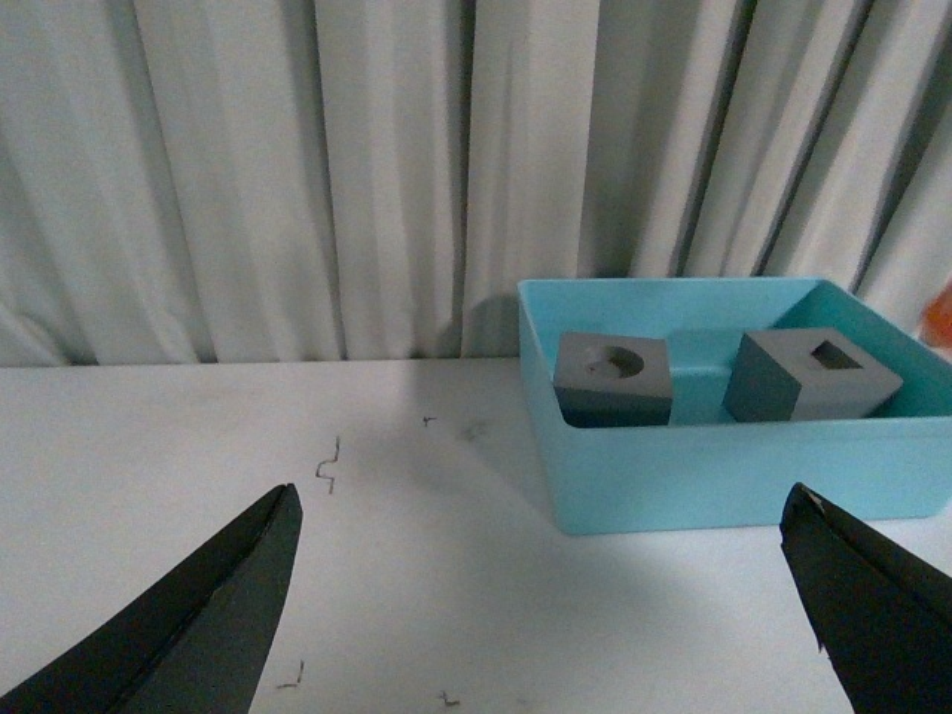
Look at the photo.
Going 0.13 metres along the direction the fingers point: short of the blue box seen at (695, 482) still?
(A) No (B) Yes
B
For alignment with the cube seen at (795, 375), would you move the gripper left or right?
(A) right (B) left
A
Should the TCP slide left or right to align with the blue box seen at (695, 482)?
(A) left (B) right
B
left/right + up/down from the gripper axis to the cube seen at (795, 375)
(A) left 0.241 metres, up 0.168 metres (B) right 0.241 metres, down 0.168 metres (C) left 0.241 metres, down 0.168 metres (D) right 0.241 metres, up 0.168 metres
B
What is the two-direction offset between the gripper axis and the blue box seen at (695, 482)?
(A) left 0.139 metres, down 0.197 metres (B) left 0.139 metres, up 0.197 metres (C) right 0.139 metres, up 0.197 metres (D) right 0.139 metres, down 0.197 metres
D
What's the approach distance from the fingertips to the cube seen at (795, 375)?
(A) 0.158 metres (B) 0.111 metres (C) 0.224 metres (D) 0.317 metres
D
